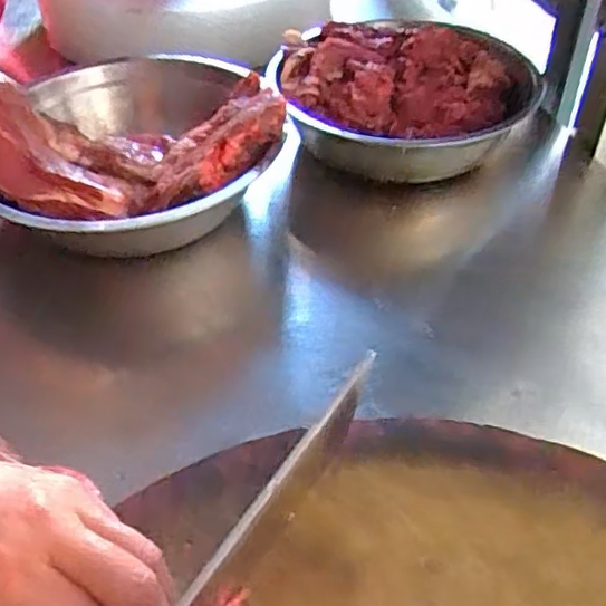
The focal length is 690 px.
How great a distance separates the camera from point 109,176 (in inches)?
22.49

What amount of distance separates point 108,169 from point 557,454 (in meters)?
0.412

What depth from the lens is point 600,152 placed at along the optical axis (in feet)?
2.137

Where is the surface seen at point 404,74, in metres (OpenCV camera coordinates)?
(0.092, -0.207, 0.613)

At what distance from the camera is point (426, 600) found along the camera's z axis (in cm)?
32.1

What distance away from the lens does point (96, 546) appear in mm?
255

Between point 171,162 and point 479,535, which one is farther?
point 171,162

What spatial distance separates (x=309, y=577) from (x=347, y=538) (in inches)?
1.00

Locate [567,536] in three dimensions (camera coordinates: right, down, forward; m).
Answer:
(0.124, 0.109, 0.337)

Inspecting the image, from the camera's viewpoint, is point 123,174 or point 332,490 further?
point 123,174

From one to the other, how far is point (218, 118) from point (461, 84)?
9.18 inches

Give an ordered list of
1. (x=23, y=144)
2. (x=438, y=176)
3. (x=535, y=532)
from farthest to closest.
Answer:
(x=438, y=176) > (x=23, y=144) > (x=535, y=532)

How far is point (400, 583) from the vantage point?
12.80 inches

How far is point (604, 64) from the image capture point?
614mm

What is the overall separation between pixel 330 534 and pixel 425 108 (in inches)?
15.96

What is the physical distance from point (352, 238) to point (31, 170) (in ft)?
0.917

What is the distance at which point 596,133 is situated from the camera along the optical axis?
2.142ft

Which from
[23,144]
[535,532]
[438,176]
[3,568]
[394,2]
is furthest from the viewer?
[394,2]

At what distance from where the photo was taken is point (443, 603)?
32.0 centimetres

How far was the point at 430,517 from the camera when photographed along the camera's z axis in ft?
1.126

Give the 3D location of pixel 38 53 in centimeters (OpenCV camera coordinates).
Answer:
(-34.4, -32.6, 86.3)

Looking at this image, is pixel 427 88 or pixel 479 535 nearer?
pixel 479 535

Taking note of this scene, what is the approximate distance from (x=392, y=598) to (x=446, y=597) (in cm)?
2.4
